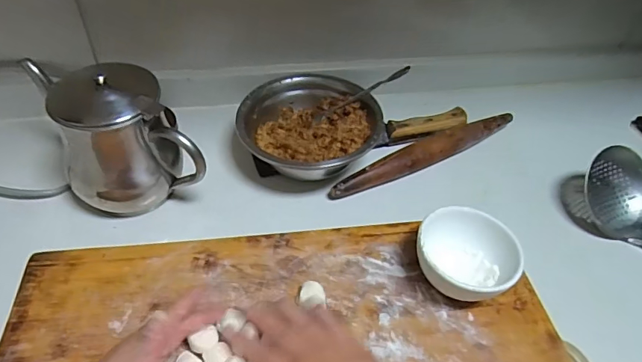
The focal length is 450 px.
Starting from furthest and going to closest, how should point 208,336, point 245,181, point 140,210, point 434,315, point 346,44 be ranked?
point 346,44 > point 245,181 > point 140,210 > point 434,315 > point 208,336

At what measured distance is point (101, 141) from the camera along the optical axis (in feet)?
1.458

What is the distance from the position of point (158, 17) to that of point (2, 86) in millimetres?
219

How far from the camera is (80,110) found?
456 millimetres

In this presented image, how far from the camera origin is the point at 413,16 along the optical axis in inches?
37.83

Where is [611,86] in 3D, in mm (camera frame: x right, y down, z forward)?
(473, -154, 742)

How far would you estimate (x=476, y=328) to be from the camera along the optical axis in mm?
434

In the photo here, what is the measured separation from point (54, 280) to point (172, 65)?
1.192 feet

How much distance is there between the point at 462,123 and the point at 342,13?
0.491 meters

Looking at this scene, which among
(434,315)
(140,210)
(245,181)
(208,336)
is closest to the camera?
(208,336)

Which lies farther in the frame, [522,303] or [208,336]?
[522,303]

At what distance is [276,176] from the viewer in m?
0.575

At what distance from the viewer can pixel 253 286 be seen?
44.3 centimetres

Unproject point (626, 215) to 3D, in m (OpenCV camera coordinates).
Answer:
(0.385, 0.044, 0.573)

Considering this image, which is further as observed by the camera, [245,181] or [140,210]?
[245,181]

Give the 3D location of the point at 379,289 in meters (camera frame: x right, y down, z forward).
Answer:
(0.058, 0.108, 0.450)

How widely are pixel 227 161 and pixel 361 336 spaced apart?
0.943 ft

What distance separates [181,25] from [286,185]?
0.990ft

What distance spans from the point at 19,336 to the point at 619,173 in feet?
2.233

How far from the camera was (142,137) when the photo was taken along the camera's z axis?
1.537ft

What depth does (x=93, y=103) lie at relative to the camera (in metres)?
0.454

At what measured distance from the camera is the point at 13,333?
393mm

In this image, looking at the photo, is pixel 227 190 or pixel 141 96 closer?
pixel 141 96
